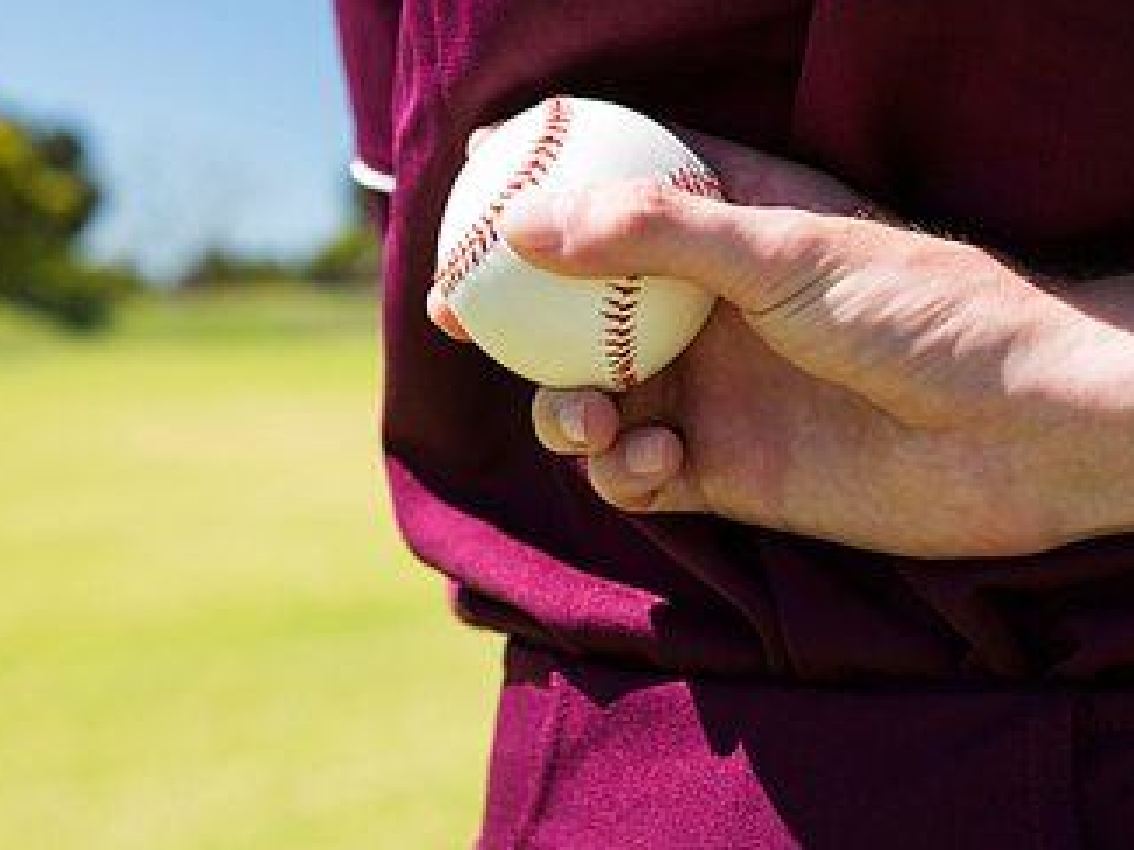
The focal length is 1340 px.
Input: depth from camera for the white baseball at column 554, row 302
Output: 33.9 cm
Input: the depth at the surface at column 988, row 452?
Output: 30.3 cm
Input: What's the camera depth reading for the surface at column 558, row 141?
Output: 33.3 cm
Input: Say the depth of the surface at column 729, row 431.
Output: 34.5 cm
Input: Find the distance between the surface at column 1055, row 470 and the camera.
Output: 29.5 cm
